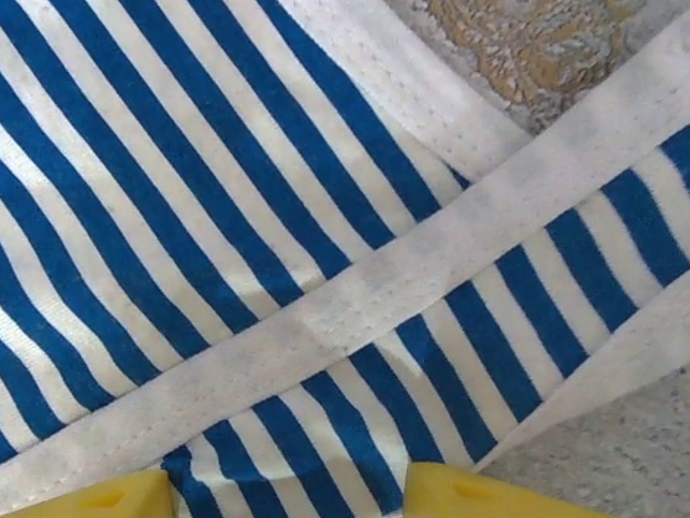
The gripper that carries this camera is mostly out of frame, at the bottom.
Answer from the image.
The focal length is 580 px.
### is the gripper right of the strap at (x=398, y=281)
No.

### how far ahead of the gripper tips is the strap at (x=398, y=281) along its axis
Roughly 19 millimeters ahead of the tips.

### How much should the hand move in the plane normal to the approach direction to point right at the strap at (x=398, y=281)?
Shift 19 millimeters right and 29 millimeters up.

